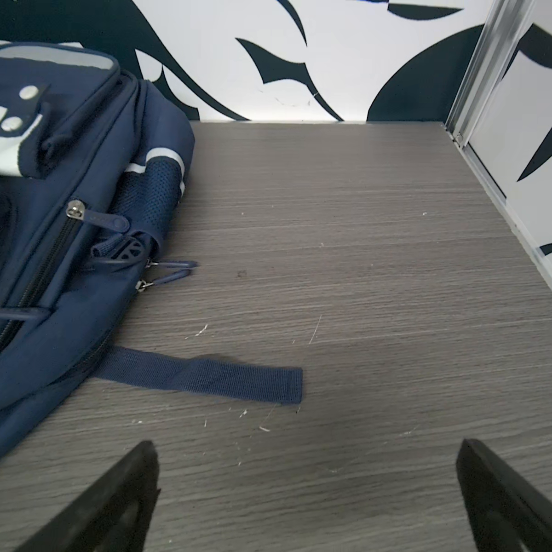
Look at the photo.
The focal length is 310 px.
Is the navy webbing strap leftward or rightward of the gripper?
Left.
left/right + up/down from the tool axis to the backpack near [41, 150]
20.7 centimeters left, 6.4 centimeters up.
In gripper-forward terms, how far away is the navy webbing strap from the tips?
~10.5 centimeters.
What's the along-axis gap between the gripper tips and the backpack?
~17.9 centimeters.
